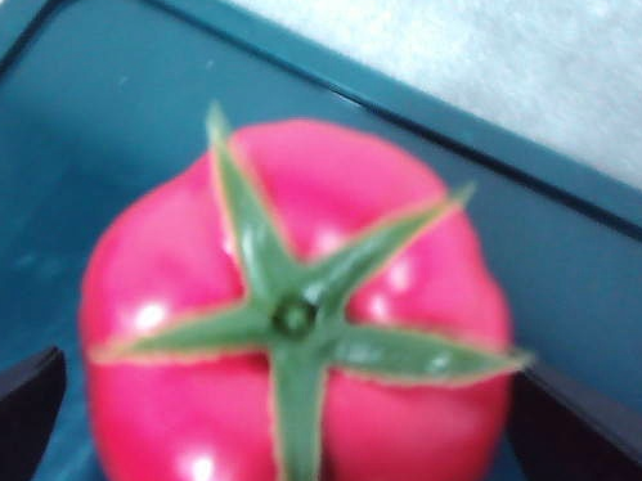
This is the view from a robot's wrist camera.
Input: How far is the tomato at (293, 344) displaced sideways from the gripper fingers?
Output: Right by 0.1 cm.
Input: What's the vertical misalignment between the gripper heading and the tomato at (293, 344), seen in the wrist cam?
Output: Up by 2.8 cm.
